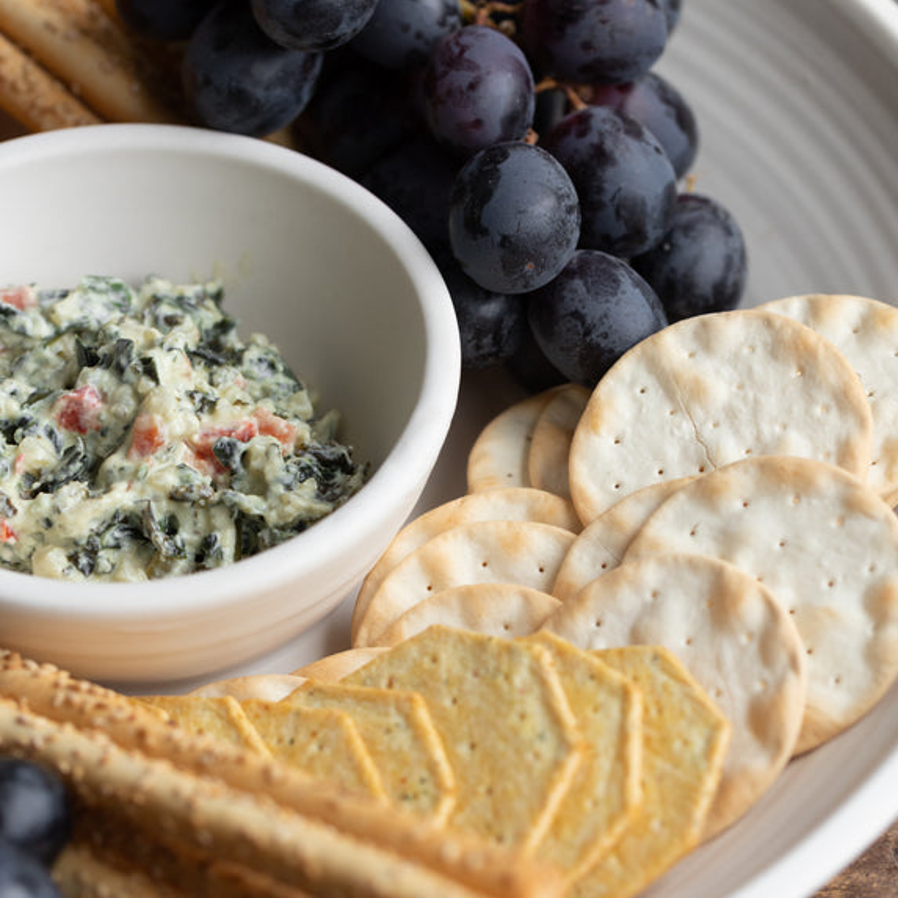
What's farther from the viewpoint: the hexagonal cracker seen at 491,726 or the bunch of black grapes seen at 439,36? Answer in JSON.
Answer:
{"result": "bunch of black grapes"}
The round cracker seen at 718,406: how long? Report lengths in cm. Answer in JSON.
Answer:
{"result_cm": 5.6}
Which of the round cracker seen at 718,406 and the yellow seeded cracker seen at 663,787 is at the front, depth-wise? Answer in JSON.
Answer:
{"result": "yellow seeded cracker"}
